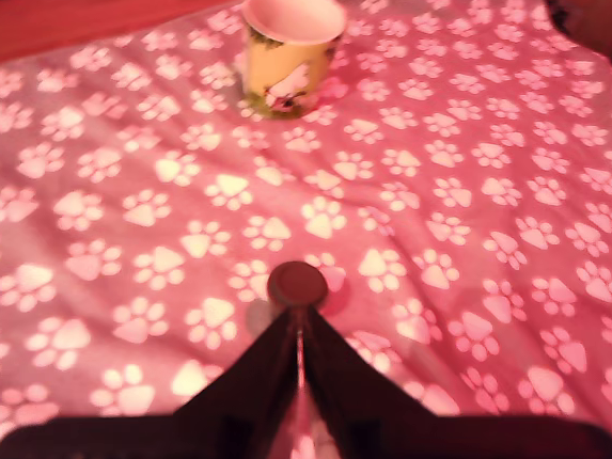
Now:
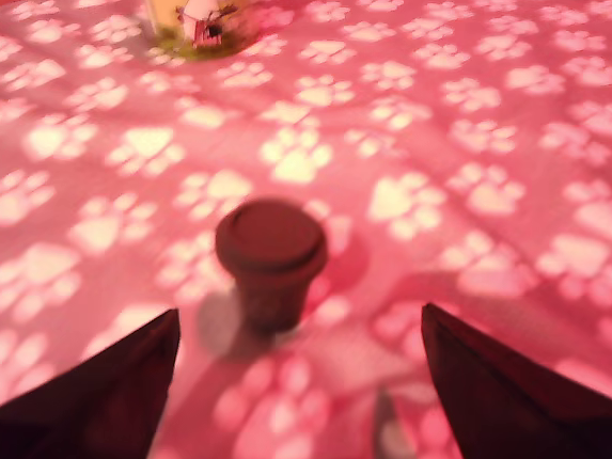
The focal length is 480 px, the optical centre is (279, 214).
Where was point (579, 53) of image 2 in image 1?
[544, 173]
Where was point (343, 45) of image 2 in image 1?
[376, 127]
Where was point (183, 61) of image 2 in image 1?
[261, 117]
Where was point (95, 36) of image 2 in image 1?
[203, 79]
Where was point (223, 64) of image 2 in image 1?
[289, 126]
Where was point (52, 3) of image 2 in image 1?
[173, 36]
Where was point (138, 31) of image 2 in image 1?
[233, 81]
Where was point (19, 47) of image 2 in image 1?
[150, 79]
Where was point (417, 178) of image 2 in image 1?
[393, 255]
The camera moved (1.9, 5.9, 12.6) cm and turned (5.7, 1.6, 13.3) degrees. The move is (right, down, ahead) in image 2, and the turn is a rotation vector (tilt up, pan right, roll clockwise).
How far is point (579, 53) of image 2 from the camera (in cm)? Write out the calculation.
Match in image 1: (544, 173)
Lens distortion: small
Without the rotation = (544, 173) rotated by (-5.7, -1.6, -13.3) degrees = (514, 164)
Shift in y = 164 - 53 = 111 px
Pixels from centre = 164 - 214 = -50 px
Depth = (focal length * move down - pixels from centre * move ahead) / shift = (480 * 5.9 - (-50) * 12.6) / 111 = (2832 - (-630)) / 111 = 3462 / 111 = 31.2 cm
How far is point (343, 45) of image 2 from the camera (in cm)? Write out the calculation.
Match in image 1: (376, 127)
Lens distortion: small
Without the rotation = (376, 127) rotated by (-5.7, -1.6, -13.3) degrees = (344, 158)
Shift in y = 158 - 45 = 113 px
Pixels from centre = 158 - 214 = -56 px
Depth = (focal length * move down - pixels from centre * move ahead) / shift = (480 * 5.9 - (-56) * 12.6) / 113 = (2832 - (-705.6)) / 113 = 3537.6 / 113 = 31.3 cm
